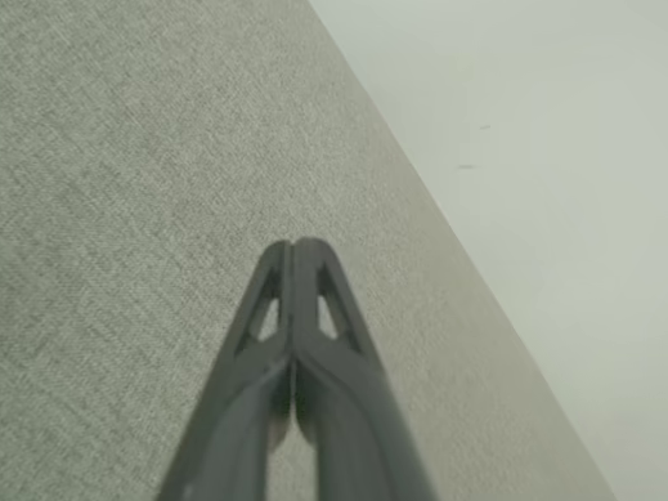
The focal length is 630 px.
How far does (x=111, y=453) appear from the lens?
0.175 metres

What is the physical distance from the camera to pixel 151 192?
228 millimetres

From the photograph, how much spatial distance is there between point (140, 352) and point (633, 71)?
57.6cm

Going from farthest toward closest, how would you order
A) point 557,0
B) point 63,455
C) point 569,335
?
point 569,335
point 557,0
point 63,455

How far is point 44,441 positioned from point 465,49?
21.66 inches

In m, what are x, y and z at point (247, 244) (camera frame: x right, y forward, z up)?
(-0.037, 0.268, 0.003)

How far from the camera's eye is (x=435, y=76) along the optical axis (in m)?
0.625

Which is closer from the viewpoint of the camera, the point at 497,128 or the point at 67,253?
the point at 67,253

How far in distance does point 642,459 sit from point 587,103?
52.3 centimetres

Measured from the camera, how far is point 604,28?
0.590 m

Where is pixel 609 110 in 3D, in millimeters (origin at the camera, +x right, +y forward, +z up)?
(272, 632, 139)

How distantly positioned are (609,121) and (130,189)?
55.3 centimetres

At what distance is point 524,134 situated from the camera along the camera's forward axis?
0.651 meters

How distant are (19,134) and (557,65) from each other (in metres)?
0.547

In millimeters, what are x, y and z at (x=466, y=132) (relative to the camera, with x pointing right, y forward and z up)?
(137, 653, 122)

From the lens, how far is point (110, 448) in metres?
0.176

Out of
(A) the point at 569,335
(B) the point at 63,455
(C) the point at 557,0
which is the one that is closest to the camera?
(B) the point at 63,455

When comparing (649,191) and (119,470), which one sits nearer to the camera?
(119,470)

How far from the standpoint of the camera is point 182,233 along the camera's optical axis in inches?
9.25

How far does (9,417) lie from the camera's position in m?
0.154

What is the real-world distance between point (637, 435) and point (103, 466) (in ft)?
2.788

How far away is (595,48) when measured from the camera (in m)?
0.600

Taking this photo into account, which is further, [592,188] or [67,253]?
[592,188]
